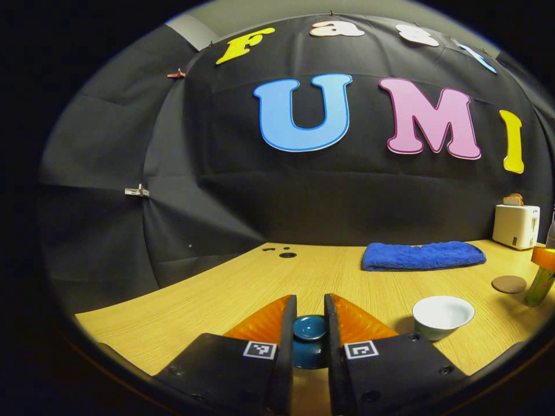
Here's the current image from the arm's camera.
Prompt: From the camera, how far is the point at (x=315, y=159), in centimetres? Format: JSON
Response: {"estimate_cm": 54.5}

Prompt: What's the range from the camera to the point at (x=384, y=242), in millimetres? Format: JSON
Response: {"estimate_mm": 531}

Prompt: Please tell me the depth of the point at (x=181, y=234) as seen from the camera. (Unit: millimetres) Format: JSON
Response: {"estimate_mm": 631}

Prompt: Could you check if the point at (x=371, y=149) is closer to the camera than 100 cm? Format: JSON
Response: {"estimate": true}

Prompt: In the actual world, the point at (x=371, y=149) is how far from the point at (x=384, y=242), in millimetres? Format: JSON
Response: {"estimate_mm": 347}

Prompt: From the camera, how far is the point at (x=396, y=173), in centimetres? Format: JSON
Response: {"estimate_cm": 46.4}

